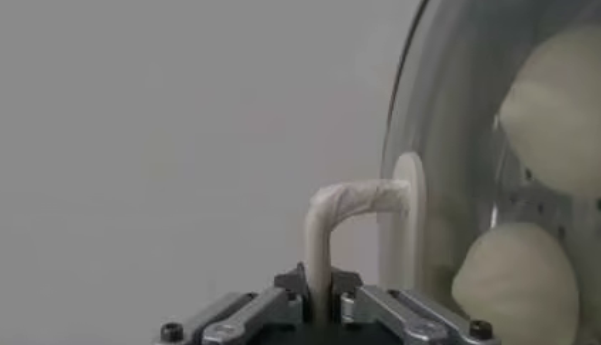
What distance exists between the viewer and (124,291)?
46.6 cm

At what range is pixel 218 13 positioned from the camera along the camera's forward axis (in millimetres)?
487

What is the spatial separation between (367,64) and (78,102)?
0.302 m

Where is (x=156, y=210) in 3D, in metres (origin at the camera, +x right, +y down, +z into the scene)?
(-0.146, 0.039, 0.472)

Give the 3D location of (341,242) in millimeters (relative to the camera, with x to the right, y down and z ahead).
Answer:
(43, 73, 495)

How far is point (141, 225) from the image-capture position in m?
0.470

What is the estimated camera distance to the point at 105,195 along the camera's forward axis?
467mm

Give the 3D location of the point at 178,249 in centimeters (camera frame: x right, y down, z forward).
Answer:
(-12.5, 7.8, 47.4)

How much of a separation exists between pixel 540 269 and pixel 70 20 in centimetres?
47.0

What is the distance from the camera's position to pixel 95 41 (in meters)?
0.470

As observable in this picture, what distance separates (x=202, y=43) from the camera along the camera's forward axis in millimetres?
483

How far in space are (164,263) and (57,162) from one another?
147 millimetres

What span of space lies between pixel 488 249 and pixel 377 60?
0.299m

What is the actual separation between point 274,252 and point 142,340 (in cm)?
16.0

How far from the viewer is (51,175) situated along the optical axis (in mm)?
460

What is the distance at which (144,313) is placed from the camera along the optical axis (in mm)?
468

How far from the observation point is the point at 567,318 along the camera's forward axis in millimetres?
239

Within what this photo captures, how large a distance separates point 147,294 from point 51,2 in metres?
0.313
